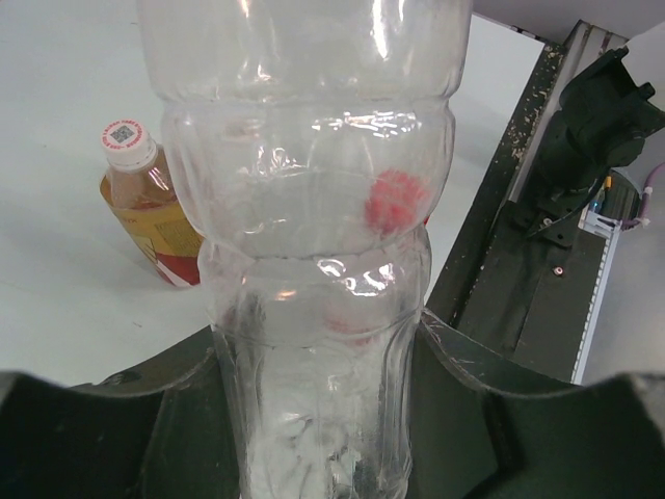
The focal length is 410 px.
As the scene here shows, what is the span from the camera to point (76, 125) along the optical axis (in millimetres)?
484

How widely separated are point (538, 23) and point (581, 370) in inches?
22.25

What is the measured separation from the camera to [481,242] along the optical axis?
1.493ft

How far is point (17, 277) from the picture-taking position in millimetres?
400

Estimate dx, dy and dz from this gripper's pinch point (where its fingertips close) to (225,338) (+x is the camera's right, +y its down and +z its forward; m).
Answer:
(-0.026, 0.004, -0.049)

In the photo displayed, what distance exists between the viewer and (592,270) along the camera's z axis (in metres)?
0.439

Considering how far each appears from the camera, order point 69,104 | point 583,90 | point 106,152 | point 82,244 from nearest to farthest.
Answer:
point 106,152 → point 583,90 → point 82,244 → point 69,104

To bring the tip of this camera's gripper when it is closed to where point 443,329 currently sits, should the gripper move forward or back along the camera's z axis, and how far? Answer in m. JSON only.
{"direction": "back", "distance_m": 0.044}

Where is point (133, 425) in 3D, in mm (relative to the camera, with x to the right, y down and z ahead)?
(-28, 24, 55)

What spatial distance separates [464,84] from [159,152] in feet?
1.442

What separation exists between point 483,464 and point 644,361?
0.448 meters

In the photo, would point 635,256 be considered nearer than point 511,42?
Yes

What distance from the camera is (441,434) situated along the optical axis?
9.0 centimetres

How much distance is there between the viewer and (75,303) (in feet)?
1.291

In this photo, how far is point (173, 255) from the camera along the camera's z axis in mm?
345

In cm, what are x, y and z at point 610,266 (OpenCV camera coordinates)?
(30.3, 1.5, 44.4)

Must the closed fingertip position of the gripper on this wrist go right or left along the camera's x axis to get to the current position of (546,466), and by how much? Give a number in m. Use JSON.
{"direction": "right", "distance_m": 0.029}

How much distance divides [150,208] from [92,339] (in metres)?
0.174

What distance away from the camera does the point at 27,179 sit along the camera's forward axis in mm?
449

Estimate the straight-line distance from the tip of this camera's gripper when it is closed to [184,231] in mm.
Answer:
213

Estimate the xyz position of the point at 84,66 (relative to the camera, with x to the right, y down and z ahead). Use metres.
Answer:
(-0.329, -0.244, 0.525)

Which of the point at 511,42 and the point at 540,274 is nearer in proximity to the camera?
the point at 540,274

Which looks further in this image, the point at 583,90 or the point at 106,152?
the point at 583,90

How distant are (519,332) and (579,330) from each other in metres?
0.063

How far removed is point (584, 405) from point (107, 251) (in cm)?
45.9

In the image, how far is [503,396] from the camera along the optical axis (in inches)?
2.22

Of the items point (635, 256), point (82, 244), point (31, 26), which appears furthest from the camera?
point (31, 26)
